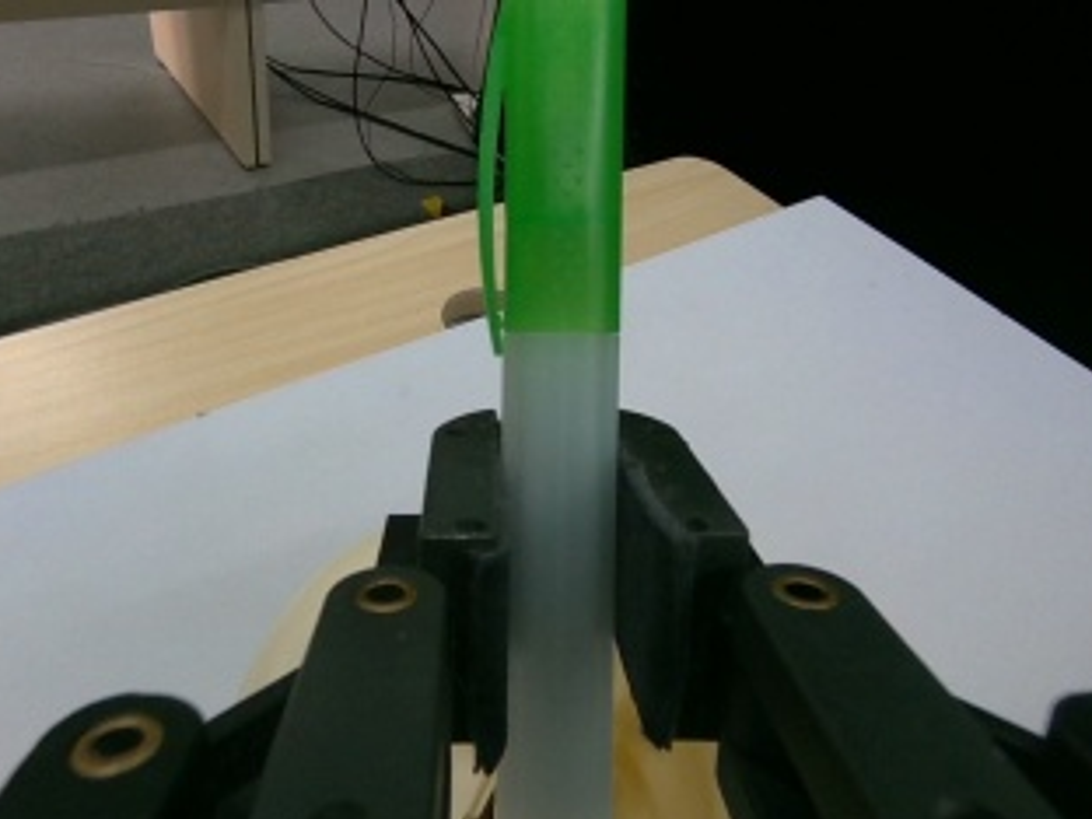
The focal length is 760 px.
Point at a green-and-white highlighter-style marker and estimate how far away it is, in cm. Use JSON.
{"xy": [554, 75], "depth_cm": 8.8}
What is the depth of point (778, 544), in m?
0.286
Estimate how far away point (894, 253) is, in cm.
44.0
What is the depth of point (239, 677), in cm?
22.2
